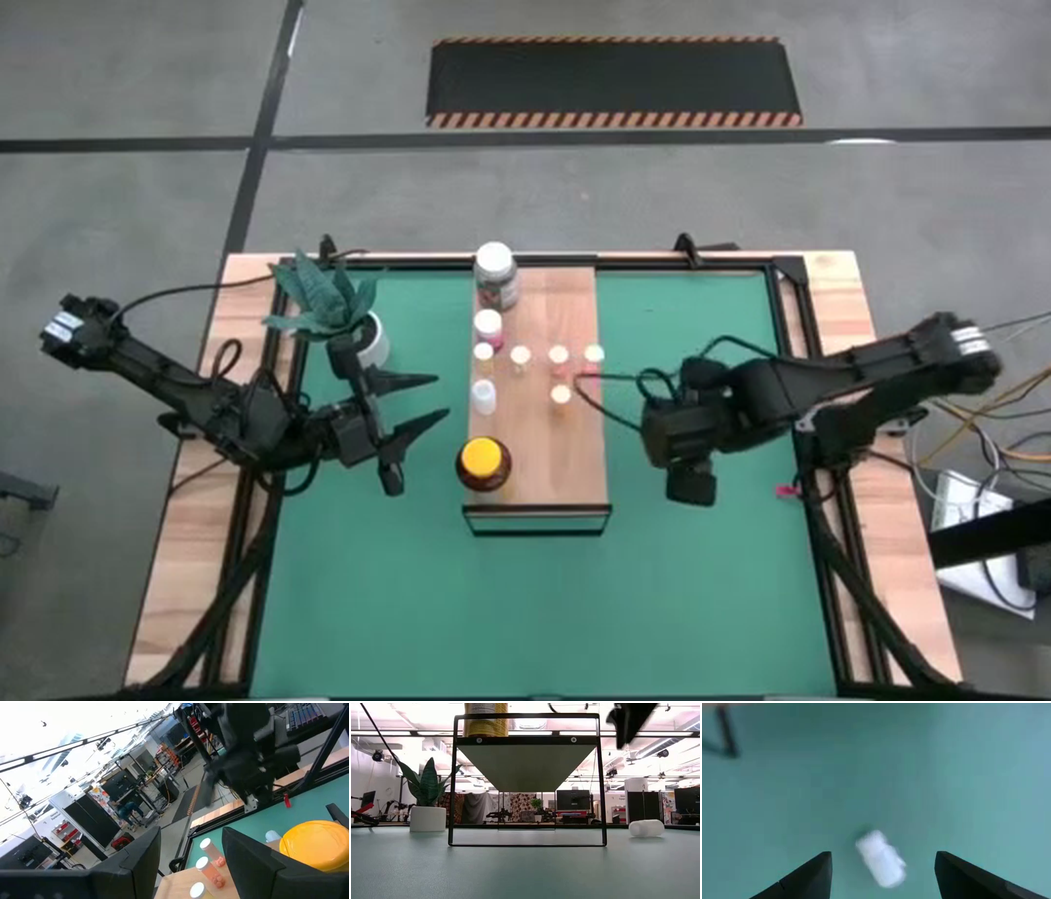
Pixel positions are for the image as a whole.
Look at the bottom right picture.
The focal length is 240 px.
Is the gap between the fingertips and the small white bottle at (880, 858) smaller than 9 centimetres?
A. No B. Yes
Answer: A
